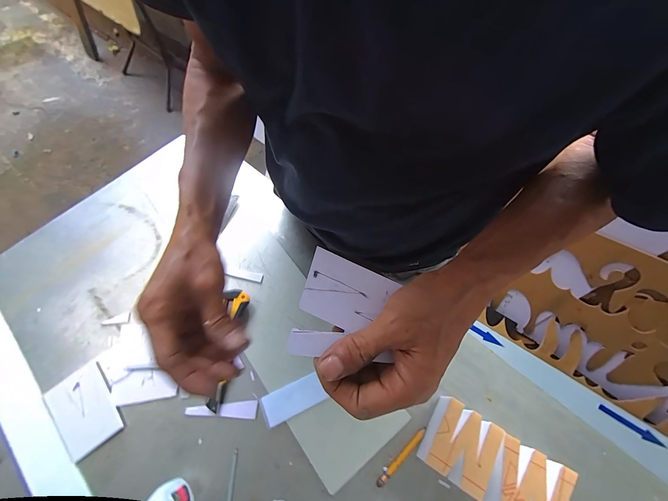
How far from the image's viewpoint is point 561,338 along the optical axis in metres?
1.080

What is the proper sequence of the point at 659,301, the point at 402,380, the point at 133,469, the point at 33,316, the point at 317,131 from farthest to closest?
the point at 659,301, the point at 33,316, the point at 133,469, the point at 317,131, the point at 402,380

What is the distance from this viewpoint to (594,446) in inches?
15.25

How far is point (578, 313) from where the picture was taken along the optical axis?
1032mm

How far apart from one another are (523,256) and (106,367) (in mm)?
537

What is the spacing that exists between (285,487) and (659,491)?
46.8cm

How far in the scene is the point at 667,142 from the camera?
0.182m

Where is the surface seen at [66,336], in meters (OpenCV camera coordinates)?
(-0.400, 0.130, 0.434)

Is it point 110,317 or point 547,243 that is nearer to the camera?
point 547,243

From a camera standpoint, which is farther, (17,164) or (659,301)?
(17,164)

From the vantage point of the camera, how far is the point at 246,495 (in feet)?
1.174

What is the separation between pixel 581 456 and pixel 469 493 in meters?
0.185

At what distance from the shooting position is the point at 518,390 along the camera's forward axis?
0.426 m

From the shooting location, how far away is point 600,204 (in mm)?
239

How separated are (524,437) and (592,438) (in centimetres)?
8.6

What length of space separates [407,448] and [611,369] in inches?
43.57

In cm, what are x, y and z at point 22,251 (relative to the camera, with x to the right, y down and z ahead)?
(-52.1, 0.1, 48.4)

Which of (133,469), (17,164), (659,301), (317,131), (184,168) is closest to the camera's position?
(317,131)

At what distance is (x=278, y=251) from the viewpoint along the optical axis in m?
0.495

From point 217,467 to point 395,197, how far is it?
39.9 cm

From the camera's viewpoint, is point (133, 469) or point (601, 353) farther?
point (601, 353)

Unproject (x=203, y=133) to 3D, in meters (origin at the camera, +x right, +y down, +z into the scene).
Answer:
(-0.143, -0.128, 0.317)

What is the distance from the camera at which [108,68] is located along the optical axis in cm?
191.4
